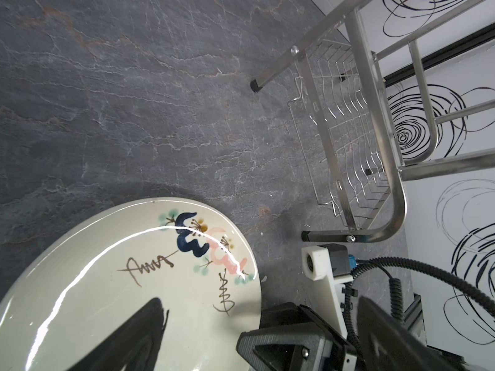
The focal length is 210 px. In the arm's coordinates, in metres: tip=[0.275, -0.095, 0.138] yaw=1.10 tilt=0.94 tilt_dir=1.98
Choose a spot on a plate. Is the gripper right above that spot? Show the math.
Plate: at (111, 289)
Where the gripper would land: (168, 273)
Offset right in the picture ≈ -0.041 m
Offset up in the picture ≈ -0.005 m
Picture right, in the arm's axes = (cos(yaw), sin(yaw)) = (cos(1.10), sin(1.10)) = (0.454, 0.891)
Picture up, in the arm's axes = (-sin(yaw), cos(yaw)) = (-0.891, 0.454)
Move = offset right * picture right + offset up * picture up = -0.041 * (0.454, 0.891) + (-0.005) * (-0.891, 0.454) = (-0.014, -0.039) m
Goal = tip + move = (0.275, -0.095) + (-0.014, -0.039) = (0.261, -0.134) m
Length of the move = sqrt((-0.014)^2 + (-0.039)^2) = 0.041 m
Lined up (within 0.02 m)? 0.041 >= 0.02, so no
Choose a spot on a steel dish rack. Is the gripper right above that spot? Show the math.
Steel dish rack: at (384, 160)
Where the gripper would land: (168, 273)
Offset right in the picture ≈ 0.160 m
Offset up in the picture ≈ 0.100 m
Picture right, in the arm's axes = (cos(yaw), sin(yaw)) = (cos(1.10), sin(1.10)) = (0.454, 0.891)
Picture up, in the arm's axes = (-sin(yaw), cos(yaw)) = (-0.891, 0.454)
Move = offset right * picture right + offset up * picture up = 0.160 * (0.454, 0.891) + 0.100 * (-0.891, 0.454) = (-0.016, 0.188) m
Goal = tip + move = (0.275, -0.095) + (-0.016, 0.188) = (0.259, 0.093) m
Length of the move = sqrt((-0.016)^2 + 0.188^2) = 0.189 m
Lined up (within 0.02 m)? 0.189 >= 0.02, so no
